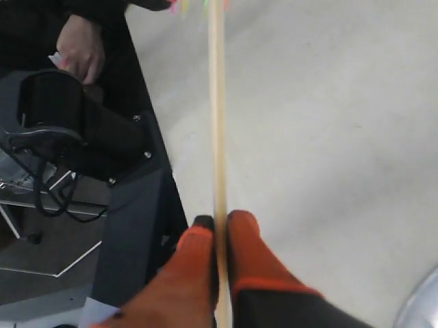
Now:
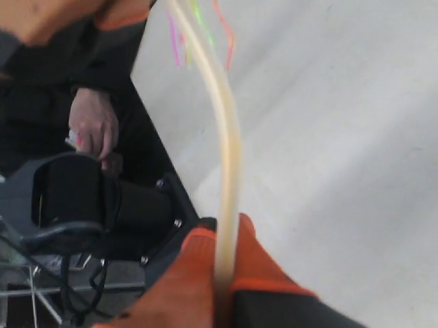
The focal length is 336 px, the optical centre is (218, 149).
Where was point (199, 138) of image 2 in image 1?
[180, 84]
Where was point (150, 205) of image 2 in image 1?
[125, 134]
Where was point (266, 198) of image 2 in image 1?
[228, 145]
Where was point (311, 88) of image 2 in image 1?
[288, 56]
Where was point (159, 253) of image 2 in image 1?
[126, 179]
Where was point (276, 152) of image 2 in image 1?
[246, 108]
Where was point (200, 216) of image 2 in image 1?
[168, 153]
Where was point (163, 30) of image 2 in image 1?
out of view
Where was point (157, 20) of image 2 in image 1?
out of view
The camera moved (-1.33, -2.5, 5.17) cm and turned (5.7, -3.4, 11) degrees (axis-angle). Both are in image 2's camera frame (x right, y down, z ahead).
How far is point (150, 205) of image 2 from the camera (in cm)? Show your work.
Match in image 1: (125, 134)
Lens distortion: small
With the camera's turn undone = (125, 134) rotated by (-5.7, 3.4, -11) degrees = (148, 183)
Parallax in y = 183 - 205 = -22 px
Pixels from centre = 183 - 149 = 34 px
Depth = (focal length × move down - pixels from centre × move ahead) / parallax = (336 × (-2.5) - 34 × 5.17) / (-22) = (-840 - 175.78) / (-22) = -1015.78 / (-22) = 46.2 cm
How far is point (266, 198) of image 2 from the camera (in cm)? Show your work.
Match in image 1: (228, 145)
Lens distortion: small
With the camera's turn undone = (228, 145) rotated by (-5.7, 3.4, -11) degrees = (250, 175)
Parallax in y = 175 - 198 = -23 px
Pixels from centre = 175 - 149 = 26 px
Depth = (focal length × move down - pixels from centre × move ahead) / parallax = (336 × (-2.5) - 26 × 5.17) / (-23) = (-840 - 134.42) / (-23) = -974.42 / (-23) = 42.4 cm
